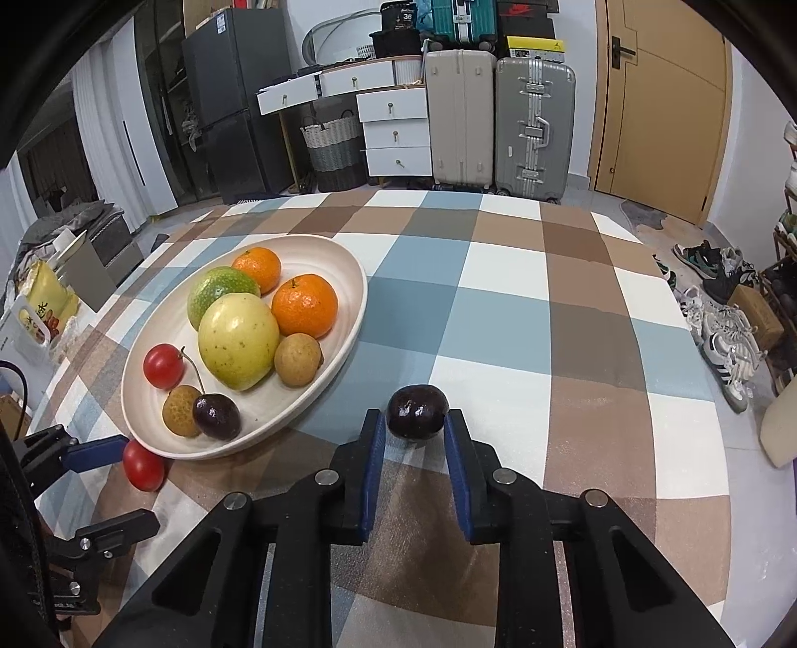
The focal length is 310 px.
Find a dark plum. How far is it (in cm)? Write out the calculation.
Pixel: (416, 411)
Opposite edges: (417, 384), (417, 439)
Size in pixels = 439 - 384 = 55 px
Actual size ≈ 2.4 cm
Depth = focal length × actual size / size in pixels = 310 × 2.4 / 55 = 13.5 cm
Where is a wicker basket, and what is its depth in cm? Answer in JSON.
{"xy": [332, 145], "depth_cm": 138.3}
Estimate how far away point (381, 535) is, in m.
0.112
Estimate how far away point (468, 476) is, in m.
0.078
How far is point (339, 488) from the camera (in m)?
0.072
